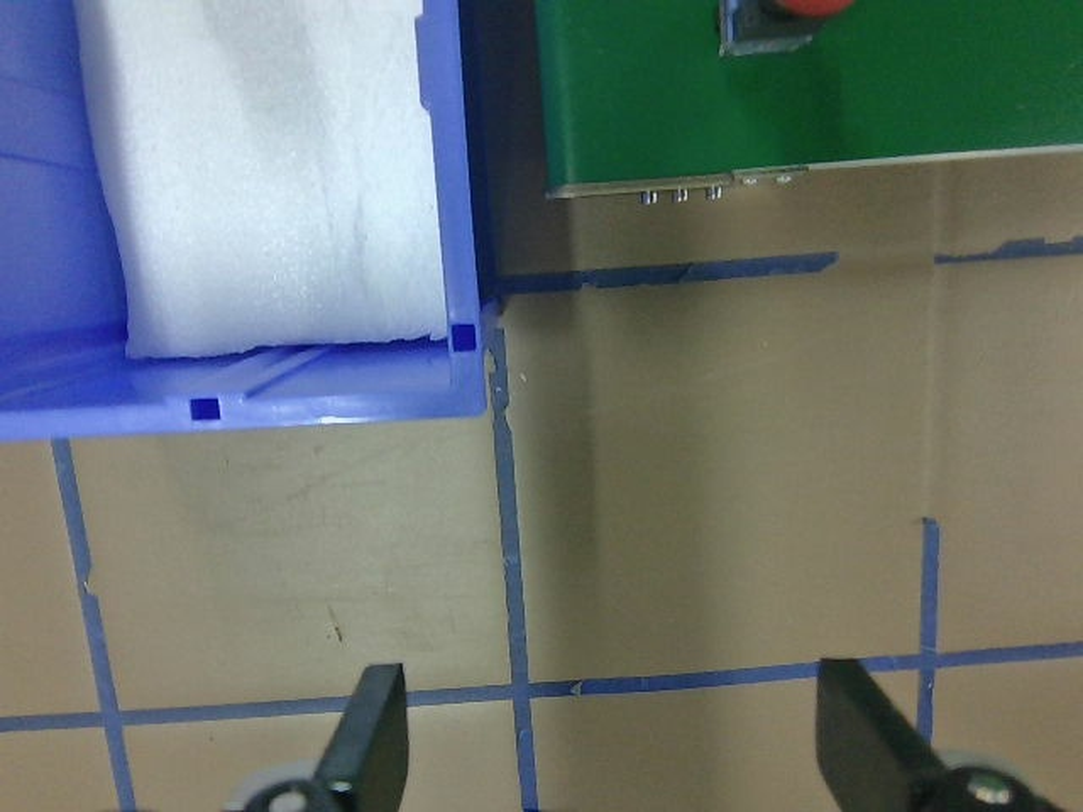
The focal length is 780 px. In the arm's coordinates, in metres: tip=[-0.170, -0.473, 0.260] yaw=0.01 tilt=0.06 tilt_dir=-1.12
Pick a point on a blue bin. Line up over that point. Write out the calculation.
Blue bin: pixel (70, 384)
Where the gripper would land: (558, 428)
Gap right in the image: about -0.210 m
Gap up in the image: about 0.042 m
Image right, in the arm's axes = (cos(yaw), sin(yaw)) = (cos(0.01), sin(0.01)) = (1.000, 0.010)
Image up, in the arm's axes = (-sin(yaw), cos(yaw)) = (-0.010, 1.000)
Move = gap right * image right + gap up * image up = -0.210 * (1.000, 0.010) + 0.042 * (-0.010, 1.000) = (-0.210, 0.040) m
New position = tip + move = (-0.170, -0.473) + (-0.210, 0.040) = (-0.380, -0.433) m
Length of the move = sqrt((-0.210)^2 + 0.040^2) = 0.214 m
Lined up before moving (within 0.02 m)? 0.214 >= 0.02, so no
